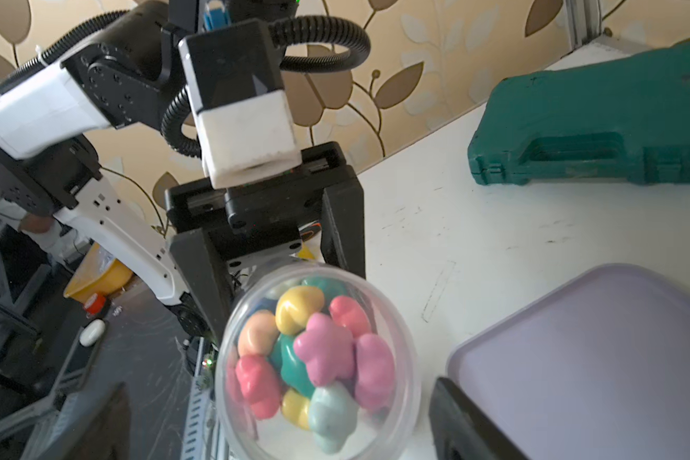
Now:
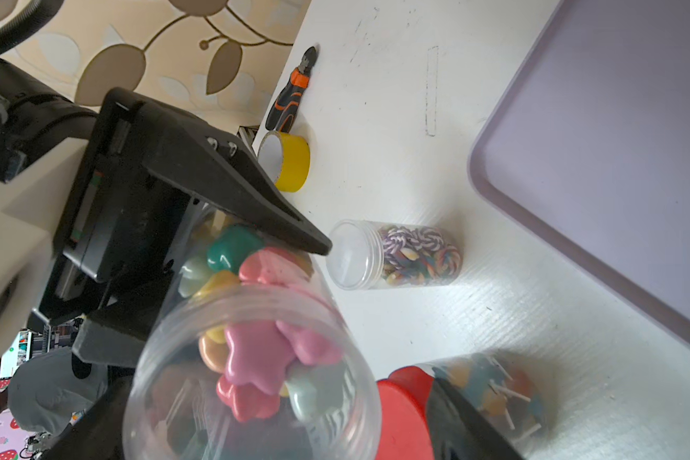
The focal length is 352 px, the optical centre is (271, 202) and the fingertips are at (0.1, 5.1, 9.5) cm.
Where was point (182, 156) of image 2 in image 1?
[349, 207]
